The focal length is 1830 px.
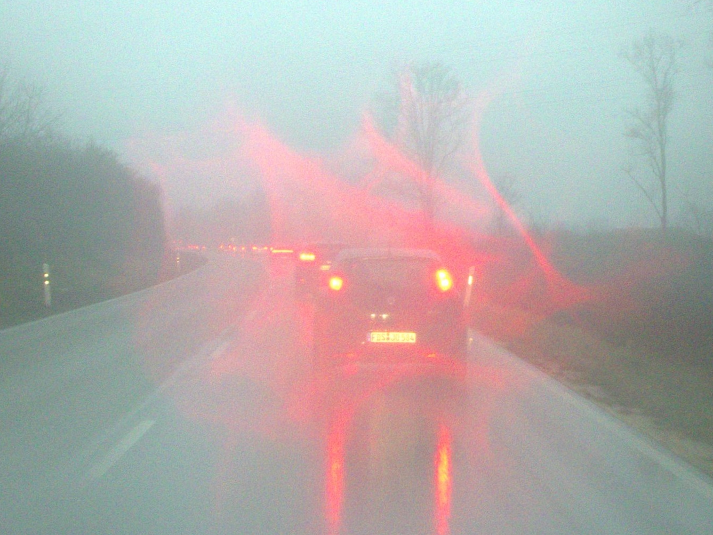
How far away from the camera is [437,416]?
1854cm

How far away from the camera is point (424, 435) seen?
733 inches

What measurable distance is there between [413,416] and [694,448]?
5306mm

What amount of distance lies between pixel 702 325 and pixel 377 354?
18.1m

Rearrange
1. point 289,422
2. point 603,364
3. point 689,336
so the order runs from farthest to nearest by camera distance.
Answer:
1. point 689,336
2. point 603,364
3. point 289,422

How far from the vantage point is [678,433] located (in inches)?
594

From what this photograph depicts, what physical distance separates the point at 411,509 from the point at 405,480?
0.29 metres

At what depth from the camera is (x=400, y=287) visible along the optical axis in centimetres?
1863

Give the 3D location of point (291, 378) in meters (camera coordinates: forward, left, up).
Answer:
(18.58, 0.66, -1.12)

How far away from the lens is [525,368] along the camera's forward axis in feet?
60.6

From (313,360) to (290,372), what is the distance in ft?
0.90

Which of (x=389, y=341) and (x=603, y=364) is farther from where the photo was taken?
(x=603, y=364)

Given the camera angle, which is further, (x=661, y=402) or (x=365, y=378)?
(x=365, y=378)

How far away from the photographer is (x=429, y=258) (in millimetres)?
18867

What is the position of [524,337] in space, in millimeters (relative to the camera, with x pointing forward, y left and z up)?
(18436, -1694, -702)

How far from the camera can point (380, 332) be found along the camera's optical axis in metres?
18.6

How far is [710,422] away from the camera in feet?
49.4

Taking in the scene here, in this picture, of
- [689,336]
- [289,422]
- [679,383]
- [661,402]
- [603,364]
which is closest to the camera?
[661,402]

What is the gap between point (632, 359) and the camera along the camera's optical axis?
2386 cm

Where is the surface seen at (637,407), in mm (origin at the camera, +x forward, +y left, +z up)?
(17010, -2614, -1300)

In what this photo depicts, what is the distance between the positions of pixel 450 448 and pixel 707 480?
6.91m

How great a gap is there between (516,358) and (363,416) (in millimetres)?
1668
